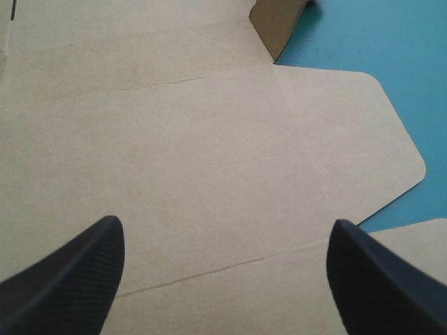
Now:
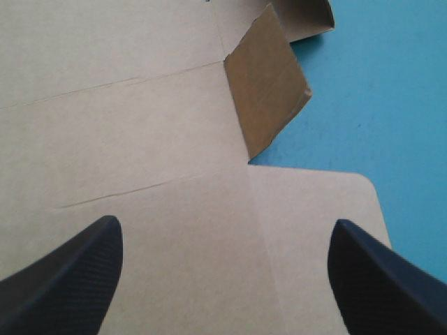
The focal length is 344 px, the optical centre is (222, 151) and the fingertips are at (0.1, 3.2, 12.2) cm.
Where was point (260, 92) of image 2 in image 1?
[280, 7]
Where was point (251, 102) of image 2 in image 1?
[272, 19]
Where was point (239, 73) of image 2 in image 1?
[263, 8]
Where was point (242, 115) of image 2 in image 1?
[266, 36]
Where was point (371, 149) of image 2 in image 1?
[371, 65]
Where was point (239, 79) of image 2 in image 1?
[262, 13]
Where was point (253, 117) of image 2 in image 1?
[275, 29]
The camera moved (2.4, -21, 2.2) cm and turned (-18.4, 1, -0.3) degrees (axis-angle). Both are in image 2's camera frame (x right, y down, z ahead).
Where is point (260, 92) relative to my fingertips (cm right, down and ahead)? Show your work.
In image 1: (280, 7)
Lens distortion: small
Corrected for the turn = (280, 7) rotated by (18.4, -1, 0.3) degrees = (287, -148)
Disparity in y = -148 − 92 = -240 px
Pixels from centre = -148 − 151 = -299 px
Depth = (focal length × move down − pixels from centre × move ahead) / disparity = (344 × (-21) − (-299) × 2.2) / (-240) = (-7224 − (-657.8)) / (-240) = -6566.2 / (-240) = 27.4 cm
Right of the camera = (x − centre x) × depth / focal length = (260 − 222) × 27.4 / 344 = 3.0 cm
Down from the camera = (y − centre y) × depth / focal length = (92 − 151) × 27.4 / 344 = -4.7 cm
Offset = (right, down, depth) − fingertips = (3.0, -4.7, 27.4) − (0.1, 3.2, 12.2) = (2.9, -7.9, 15.2) cm
Would the fingertips close on that exact spot? no
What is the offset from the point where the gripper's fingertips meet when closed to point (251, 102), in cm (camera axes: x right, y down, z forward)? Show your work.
In image 1: (272, 19)
Lens distortion: small
Corrected for the turn = (272, 19) rotated by (18.4, -1, 0.3) degrees = (277, -131)
Disparity in y = -131 − 102 = -233 px
Pixels from centre = -131 − 151 = -282 px
Depth = (focal length × move down − pixels from centre × move ahead) / disparity = (344 × (-21) − (-282) × 2.2) / (-233) = (-7224 − (-620.4)) / (-233) = -6603.6 / (-233) = 28.3 cm
Right of the camera = (x − centre x) × depth / focal length = (251 − 222) × 28.3 / 344 = 2.4 cm
Down from the camera = (y − centre y) × depth / focal length = (102 − 151) × 28.3 / 344 = -4.0 cm
Offset = (right, down, depth) − fingertips = (2.4, -4.0, 28.3) − (0.1, 3.2, 12.2) = (2.3, -7.2, 16.1) cm
Would the fingertips close on that exact spot? no
